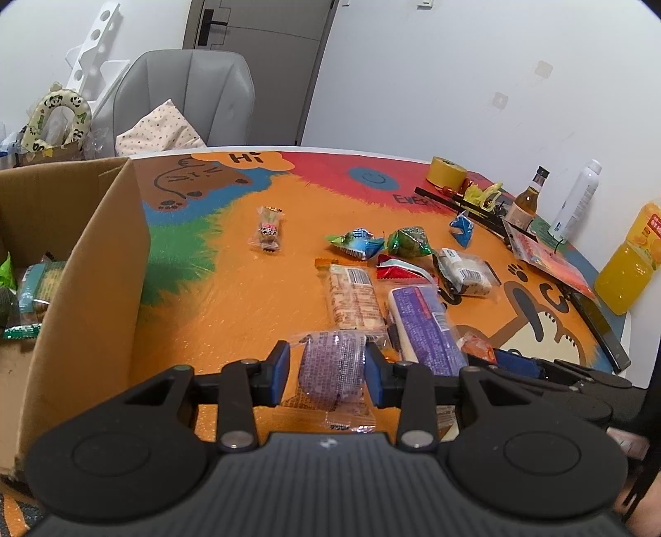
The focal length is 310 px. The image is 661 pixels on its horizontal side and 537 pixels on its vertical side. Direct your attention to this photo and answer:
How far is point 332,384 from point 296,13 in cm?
206.0

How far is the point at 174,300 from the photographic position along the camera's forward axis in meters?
0.222

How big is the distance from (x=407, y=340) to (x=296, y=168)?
35.0cm

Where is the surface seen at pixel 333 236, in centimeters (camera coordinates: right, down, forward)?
(0.7, -4.1, 31.4)

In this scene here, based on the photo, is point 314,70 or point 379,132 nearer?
point 379,132

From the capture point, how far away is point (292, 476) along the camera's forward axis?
4.9 cm

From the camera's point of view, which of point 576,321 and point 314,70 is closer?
point 576,321

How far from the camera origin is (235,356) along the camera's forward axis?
202 millimetres

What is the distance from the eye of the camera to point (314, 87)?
5.799 feet

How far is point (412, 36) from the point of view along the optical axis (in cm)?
100.1

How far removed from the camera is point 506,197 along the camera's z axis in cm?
74.6

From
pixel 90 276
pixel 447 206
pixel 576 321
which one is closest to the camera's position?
pixel 90 276

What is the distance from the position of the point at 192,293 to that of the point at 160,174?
0.240 m

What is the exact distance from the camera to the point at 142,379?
16.6 centimetres

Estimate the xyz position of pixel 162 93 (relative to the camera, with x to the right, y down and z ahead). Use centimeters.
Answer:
(-53.4, -59.1, 76.4)

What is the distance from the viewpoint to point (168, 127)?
0.786 m

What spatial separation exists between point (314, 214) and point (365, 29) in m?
1.528

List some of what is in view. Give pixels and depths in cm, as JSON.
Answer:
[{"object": "cracker pack", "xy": [353, 295], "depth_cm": 24.2}, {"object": "bottle", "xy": [527, 203], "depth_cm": 49.5}, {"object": "candy", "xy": [269, 234], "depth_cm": 29.1}, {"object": "box", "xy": [95, 264], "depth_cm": 11.4}, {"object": "long pack", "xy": [422, 326], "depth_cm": 22.9}, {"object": "can", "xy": [576, 198], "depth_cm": 54.0}]
